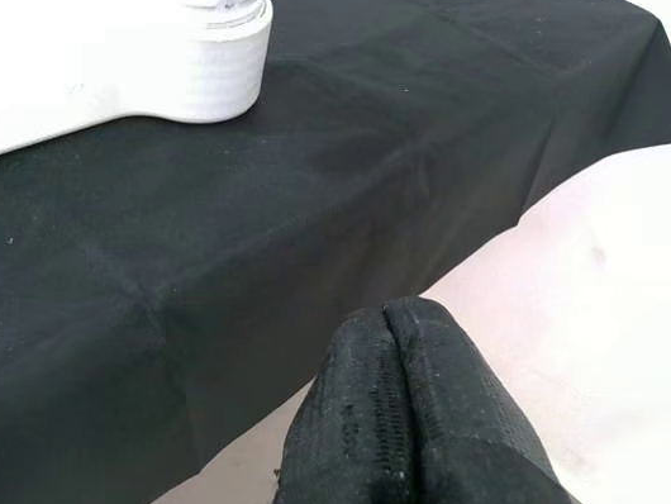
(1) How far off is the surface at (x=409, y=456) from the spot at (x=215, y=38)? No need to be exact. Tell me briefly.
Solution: Estimated: 22 centimetres.
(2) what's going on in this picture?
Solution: a dark gripper points toward a surface covered with a black cloth, with a white object at the top left and a bright, washed-out area on the right.
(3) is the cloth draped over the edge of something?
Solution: yes, it hangs down over an edge
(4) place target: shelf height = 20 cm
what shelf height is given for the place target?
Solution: the shelf height is 20 cm.
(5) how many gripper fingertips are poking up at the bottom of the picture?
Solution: two, pressed together
